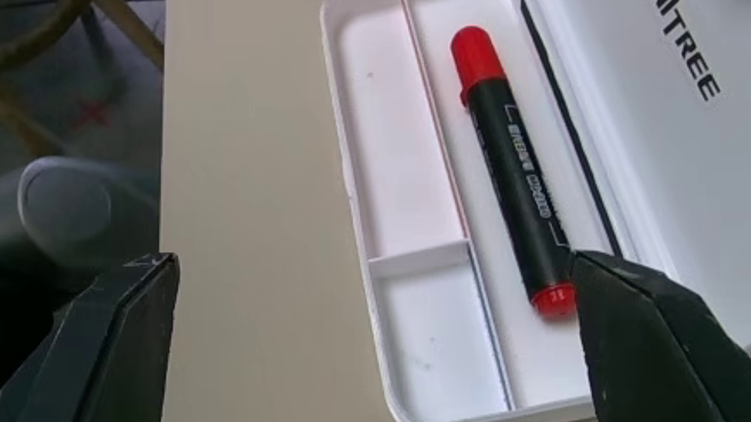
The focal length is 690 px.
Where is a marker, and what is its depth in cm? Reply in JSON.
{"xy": [537, 237], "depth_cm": 22.7}
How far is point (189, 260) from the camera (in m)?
0.271
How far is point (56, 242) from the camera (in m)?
0.434
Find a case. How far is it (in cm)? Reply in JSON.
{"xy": [699, 90], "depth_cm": 19.6}
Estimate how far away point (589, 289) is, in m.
0.112
